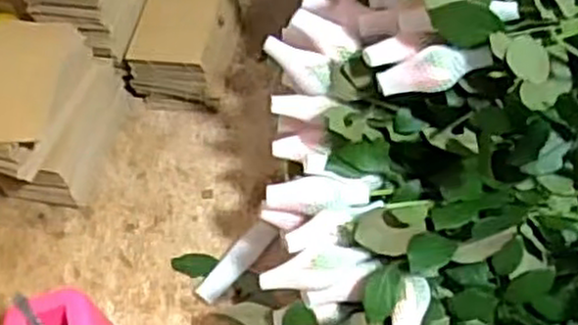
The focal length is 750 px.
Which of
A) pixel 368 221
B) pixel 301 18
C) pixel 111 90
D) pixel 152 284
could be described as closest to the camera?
pixel 368 221

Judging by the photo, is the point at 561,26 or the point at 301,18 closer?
the point at 561,26

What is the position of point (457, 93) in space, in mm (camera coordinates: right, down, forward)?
(126, -52, 559)

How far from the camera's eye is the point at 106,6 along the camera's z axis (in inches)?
29.43

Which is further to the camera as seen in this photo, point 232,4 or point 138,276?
point 232,4

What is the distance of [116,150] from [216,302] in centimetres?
21.5

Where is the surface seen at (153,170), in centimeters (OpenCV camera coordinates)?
(-14.0, 0.9, 78.2)

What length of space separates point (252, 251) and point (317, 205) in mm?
143

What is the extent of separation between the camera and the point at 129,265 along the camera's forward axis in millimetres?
723

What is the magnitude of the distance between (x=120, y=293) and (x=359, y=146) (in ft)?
0.89

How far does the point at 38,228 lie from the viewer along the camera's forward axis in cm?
75.1

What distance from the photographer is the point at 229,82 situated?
841 mm

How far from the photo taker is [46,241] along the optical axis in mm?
741

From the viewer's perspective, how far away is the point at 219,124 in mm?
817

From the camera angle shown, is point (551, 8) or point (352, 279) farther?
point (352, 279)

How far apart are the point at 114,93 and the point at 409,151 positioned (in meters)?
0.34

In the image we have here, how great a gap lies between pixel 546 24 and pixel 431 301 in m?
0.23

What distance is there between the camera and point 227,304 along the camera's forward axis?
2.257 ft

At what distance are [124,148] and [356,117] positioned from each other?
0.996 feet

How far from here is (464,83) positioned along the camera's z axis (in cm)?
55.4

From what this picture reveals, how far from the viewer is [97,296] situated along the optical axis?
0.71 m

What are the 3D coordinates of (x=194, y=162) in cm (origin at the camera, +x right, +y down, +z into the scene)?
(-9.8, 0.0, 78.3)

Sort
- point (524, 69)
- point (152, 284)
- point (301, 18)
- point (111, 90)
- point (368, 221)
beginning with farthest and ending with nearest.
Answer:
point (111, 90), point (152, 284), point (301, 18), point (368, 221), point (524, 69)
